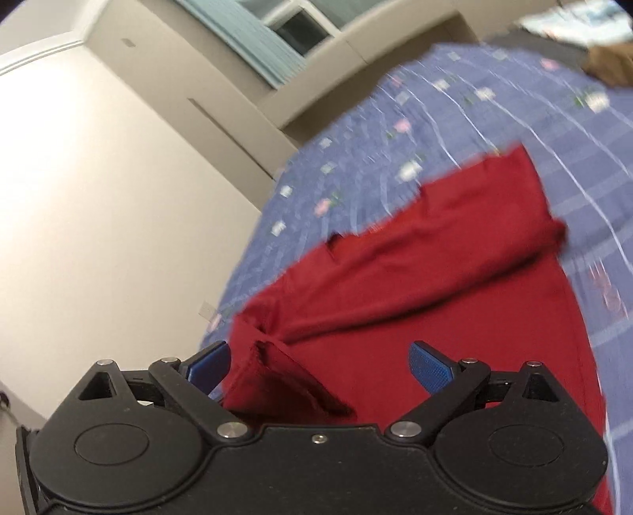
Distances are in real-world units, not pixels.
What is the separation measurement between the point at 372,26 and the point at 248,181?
1.32m

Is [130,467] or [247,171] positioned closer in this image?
[130,467]

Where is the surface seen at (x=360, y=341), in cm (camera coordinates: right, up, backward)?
(4.2, -7.3, -30.7)

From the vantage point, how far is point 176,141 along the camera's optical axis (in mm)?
1701

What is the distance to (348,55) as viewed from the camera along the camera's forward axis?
51.99 inches

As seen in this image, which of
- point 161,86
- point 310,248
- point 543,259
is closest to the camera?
point 543,259

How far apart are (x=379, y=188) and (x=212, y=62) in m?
1.65

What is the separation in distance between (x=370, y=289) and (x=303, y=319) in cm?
10.2

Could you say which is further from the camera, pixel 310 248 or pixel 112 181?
pixel 112 181

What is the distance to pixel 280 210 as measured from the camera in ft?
2.78

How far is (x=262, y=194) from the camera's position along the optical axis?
2.04m

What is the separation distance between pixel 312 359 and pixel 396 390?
0.13 meters

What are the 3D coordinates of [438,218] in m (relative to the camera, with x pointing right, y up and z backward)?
(0.139, 0.064, -0.326)

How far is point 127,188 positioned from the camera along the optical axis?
4.300ft

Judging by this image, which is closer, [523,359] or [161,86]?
[523,359]

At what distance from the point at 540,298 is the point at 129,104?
2250mm

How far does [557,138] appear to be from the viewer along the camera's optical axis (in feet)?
0.85

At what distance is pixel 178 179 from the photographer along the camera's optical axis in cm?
162.8

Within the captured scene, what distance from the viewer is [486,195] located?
0.28m

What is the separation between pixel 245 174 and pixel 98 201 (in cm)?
104.3

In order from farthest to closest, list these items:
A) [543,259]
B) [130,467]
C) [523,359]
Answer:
[543,259] > [523,359] > [130,467]

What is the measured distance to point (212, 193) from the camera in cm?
182.1

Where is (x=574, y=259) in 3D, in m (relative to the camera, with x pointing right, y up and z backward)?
(0.215, 0.011, -0.181)
